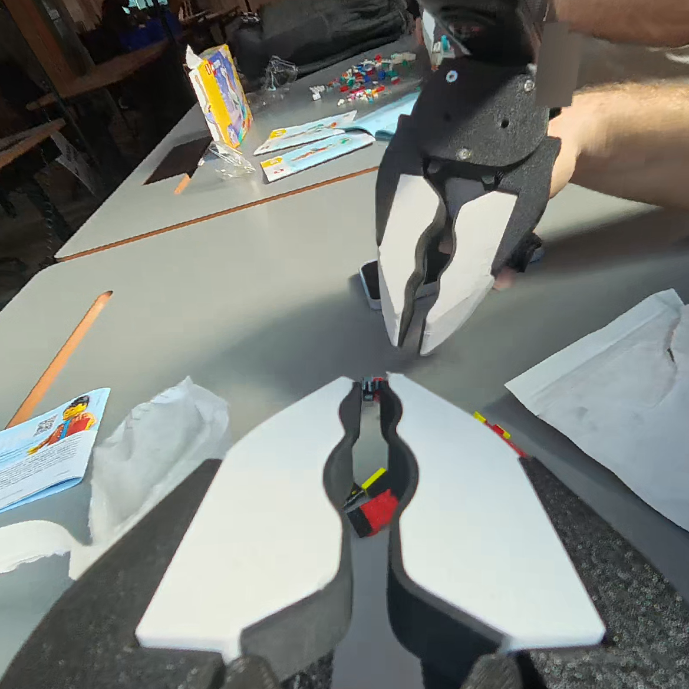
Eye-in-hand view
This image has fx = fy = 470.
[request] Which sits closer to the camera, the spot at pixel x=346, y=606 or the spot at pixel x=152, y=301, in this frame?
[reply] The spot at pixel x=346, y=606 is nearer the lens.
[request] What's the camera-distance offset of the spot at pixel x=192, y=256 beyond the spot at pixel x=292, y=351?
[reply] Just about 239 millimetres.
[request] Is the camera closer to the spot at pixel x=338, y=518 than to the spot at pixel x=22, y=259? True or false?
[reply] True
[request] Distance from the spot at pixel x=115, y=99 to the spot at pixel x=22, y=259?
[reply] About 1844 millimetres, straight-line.
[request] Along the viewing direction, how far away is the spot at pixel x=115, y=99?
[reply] Its depth is about 4556 millimetres.
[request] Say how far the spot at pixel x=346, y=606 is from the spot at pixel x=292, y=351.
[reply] It comes to 326 millimetres.
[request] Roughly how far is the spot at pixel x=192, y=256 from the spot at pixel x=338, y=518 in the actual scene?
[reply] The distance is about 598 millimetres.
